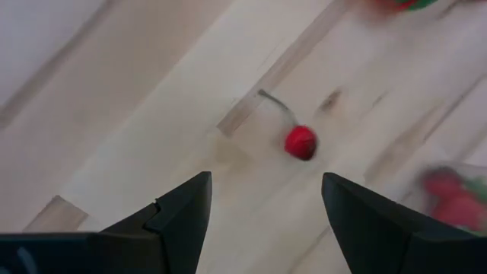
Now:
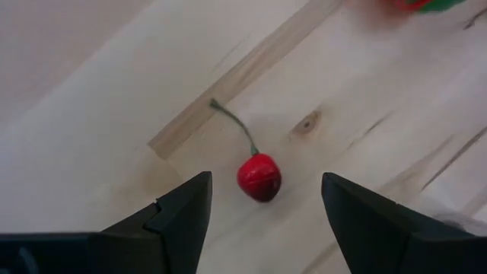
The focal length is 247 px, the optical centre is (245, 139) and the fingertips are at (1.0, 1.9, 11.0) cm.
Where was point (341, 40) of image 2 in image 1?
[350, 36]
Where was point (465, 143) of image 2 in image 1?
[451, 105]
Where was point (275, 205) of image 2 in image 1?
[313, 163]
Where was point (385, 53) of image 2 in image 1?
[384, 43]
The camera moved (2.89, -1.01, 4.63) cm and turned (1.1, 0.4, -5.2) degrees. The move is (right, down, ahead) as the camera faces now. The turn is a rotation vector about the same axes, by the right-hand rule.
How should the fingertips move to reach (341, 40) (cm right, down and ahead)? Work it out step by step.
Match in image 1: (350, 36)
Lens distortion: small
Without the rotation = (350, 36) rotated by (-1.1, -0.4, 5.2) degrees = (356, 52)
Parallax in x = 356 − 341 = 15 px
Pixels from centre = 356 − 245 = 111 px
Depth = (focal length × move right − pixels from centre × move ahead) / parallax = (247 × 2.89 − 111 × 4.63) / 15 = (713.83 − 513.93) / 15 = 199.9 / 15 = 13.3 cm
Right of the camera = (x − centre x) × depth / focal length = (341 − 245) × 13.3 / 247 = 5.2 cm
Down from the camera = (y − centre y) × depth / focal length = (40 − 139) × 13.3 / 247 = -5.3 cm
Offset = (right, down, depth) − fingertips = (5.2, -5.3, 13.3) − (1.0, 1.9, 11.0) = (4.2, -7.2, 2.3) cm
Between the fingers? no
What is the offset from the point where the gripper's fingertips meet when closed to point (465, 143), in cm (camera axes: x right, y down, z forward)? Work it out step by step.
Match in image 1: (451, 105)
Lens distortion: small
Without the rotation = (451, 105) rotated by (-1.1, -0.4, 5.2) degrees = (450, 129)
Parallax in x = 450 − 465 = -15 px
Pixels from centre = 450 − 245 = 205 px
Depth = (focal length × move right − pixels from centre × move ahead) / parallax = (247 × 2.89 − 205 × 4.63) / (-15) = (713.83 − 949.15) / (-15) = -235.32 / (-15) = 15.7 cm
Right of the camera ≈ 14.2 cm
Down from the camera ≈ 0.2 cm
Offset = (right, down, depth) − fingertips = (14.2, 0.2, 15.7) − (1.0, 1.9, 11.0) = (13.2, -1.7, 4.7) cm
Between the fingers? no
